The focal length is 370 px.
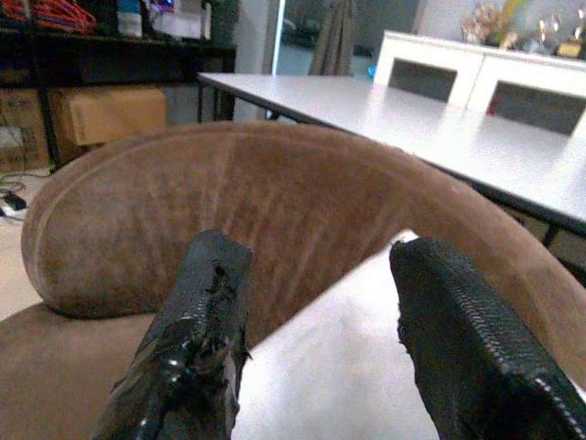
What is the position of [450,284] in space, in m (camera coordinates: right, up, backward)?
(0.030, -0.013, -0.071)

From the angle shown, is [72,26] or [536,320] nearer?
[536,320]

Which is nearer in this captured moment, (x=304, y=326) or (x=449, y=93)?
(x=304, y=326)

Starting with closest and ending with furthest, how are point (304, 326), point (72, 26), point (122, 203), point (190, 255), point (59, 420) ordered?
point (190, 255)
point (304, 326)
point (59, 420)
point (122, 203)
point (72, 26)

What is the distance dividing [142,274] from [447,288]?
0.648 metres

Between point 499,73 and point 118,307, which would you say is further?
point 499,73

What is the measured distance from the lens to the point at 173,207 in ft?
2.057

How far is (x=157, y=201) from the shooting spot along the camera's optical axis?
0.622 m

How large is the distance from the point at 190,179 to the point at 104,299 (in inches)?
10.01

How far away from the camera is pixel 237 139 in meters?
0.647

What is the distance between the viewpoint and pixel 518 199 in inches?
20.66

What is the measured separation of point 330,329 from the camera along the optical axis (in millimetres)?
320

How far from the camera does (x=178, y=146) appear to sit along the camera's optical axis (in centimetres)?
63.9

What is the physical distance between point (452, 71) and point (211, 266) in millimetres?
1288

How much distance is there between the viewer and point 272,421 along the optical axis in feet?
0.970

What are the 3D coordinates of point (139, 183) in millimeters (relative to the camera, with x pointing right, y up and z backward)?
(-258, 56, -614)

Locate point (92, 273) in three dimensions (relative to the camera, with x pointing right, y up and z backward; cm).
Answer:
(-33.6, -9.2, -61.2)

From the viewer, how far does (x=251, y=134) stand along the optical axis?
2.130 ft

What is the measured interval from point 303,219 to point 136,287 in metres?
0.324

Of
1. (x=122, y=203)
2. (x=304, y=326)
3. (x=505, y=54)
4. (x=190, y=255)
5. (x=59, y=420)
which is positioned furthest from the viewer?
(x=505, y=54)

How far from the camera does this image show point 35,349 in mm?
566

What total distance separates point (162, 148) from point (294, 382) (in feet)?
1.555

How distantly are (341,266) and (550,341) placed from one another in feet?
0.819
